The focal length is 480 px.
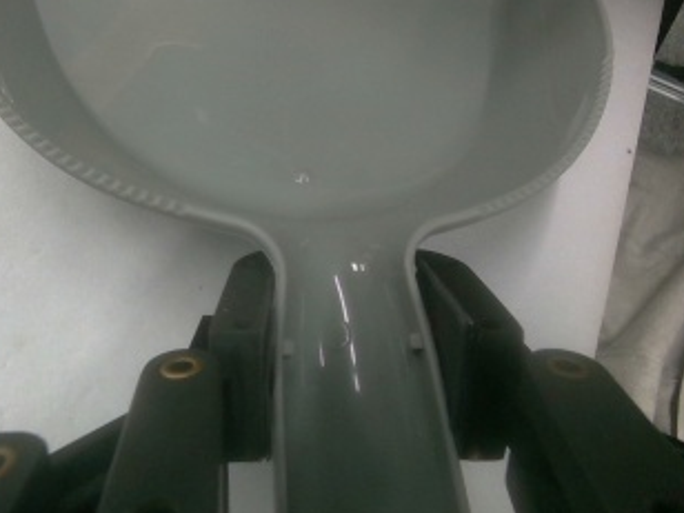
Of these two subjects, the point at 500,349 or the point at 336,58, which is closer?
the point at 500,349

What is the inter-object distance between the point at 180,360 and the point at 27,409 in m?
0.062

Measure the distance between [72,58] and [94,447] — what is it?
0.396ft

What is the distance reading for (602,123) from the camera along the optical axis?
0.180 metres

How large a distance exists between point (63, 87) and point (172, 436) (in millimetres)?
113

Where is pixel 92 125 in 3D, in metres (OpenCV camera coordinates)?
(-0.066, -0.035, 0.122)

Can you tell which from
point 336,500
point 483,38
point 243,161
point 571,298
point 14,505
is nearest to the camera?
point 14,505

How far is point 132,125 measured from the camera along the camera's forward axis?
128 mm

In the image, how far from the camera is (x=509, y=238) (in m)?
0.151

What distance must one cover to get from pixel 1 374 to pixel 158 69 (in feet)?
0.311

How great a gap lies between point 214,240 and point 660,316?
0.272 meters

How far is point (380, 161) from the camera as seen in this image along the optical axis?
0.447 feet

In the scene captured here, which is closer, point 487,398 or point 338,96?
point 487,398

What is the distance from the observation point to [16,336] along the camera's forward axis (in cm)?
10.8

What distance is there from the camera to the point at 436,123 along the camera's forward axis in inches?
5.91

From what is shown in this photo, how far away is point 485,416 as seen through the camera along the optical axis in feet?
0.253

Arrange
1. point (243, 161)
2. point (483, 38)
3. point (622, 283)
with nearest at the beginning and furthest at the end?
point (243, 161)
point (483, 38)
point (622, 283)

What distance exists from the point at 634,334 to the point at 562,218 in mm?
163

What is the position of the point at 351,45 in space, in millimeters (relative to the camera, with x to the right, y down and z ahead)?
(3, -70, 162)

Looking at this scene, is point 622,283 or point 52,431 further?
point 622,283

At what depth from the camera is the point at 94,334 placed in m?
0.113

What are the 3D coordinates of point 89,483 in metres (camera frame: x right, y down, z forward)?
(-0.033, 0.029, 0.059)

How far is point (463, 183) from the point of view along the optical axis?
128mm
